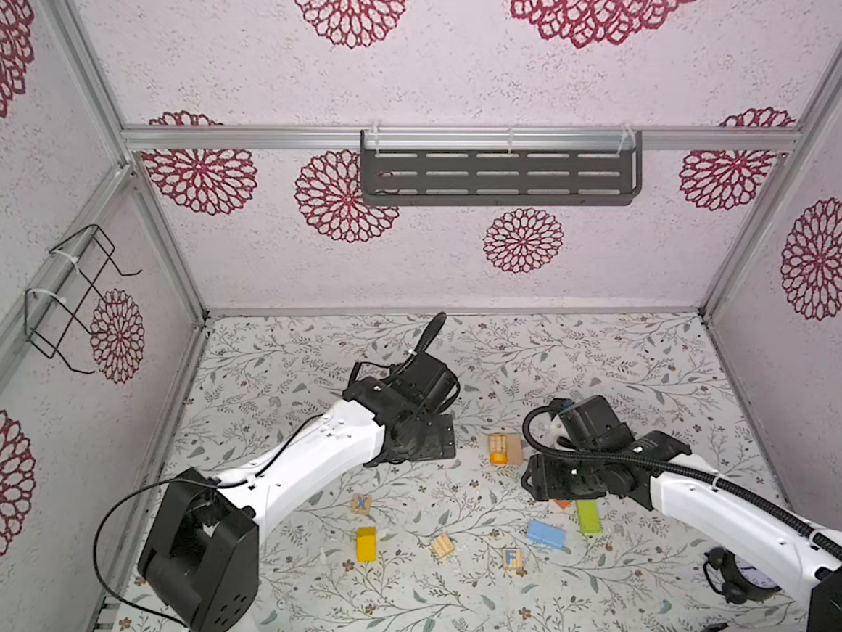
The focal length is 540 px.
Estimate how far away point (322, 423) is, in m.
0.56
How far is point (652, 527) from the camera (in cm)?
91.7
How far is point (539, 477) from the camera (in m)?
0.78
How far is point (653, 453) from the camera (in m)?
0.61
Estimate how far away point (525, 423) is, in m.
0.74
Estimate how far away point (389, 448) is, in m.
0.62
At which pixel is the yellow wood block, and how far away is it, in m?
(366, 539), 0.884 m
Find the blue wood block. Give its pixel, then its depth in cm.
(538, 532), 90.2 cm
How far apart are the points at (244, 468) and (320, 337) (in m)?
0.72
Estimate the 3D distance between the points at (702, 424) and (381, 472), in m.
0.63
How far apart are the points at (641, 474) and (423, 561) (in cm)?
43.2
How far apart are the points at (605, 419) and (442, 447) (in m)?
0.24
